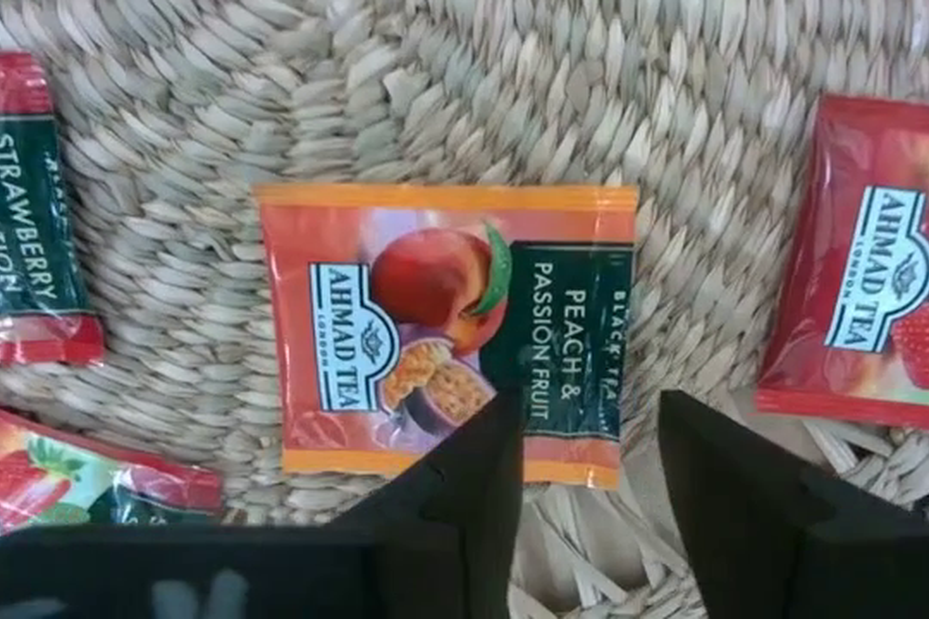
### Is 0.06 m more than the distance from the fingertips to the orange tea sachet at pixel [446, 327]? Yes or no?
yes

